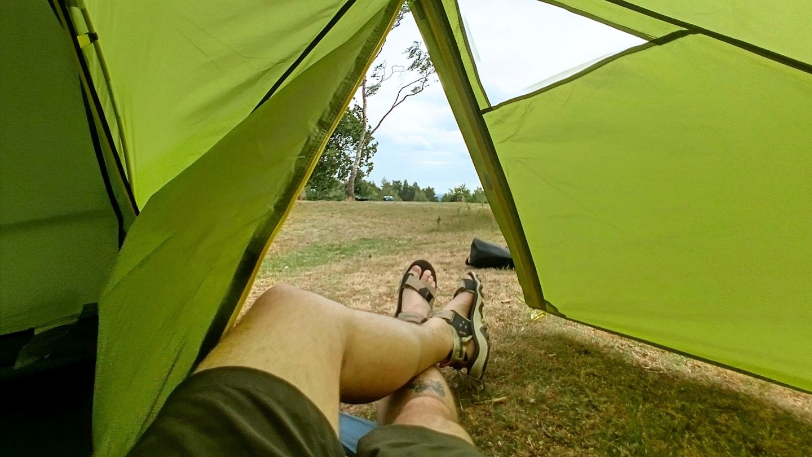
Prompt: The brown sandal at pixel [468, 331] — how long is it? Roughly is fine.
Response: 28 centimeters

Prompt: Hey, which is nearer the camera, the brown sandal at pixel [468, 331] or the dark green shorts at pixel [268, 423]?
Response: the dark green shorts

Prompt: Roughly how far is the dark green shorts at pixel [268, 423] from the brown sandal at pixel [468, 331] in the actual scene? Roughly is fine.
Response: 81 centimeters

